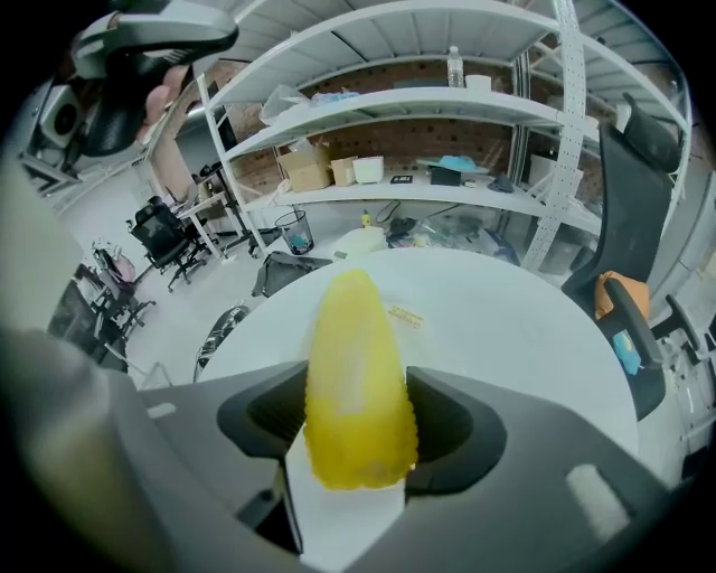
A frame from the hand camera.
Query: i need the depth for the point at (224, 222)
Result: approximately 2.25 metres
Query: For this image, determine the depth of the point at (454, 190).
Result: approximately 0.63 metres
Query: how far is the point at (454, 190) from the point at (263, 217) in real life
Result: approximately 2.13 metres
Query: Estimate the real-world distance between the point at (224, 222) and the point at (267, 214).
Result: approximately 1.18 metres
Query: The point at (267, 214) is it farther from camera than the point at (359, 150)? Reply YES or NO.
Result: YES
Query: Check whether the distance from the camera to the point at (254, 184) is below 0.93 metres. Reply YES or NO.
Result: NO
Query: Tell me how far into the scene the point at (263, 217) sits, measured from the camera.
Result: approximately 1.91 metres
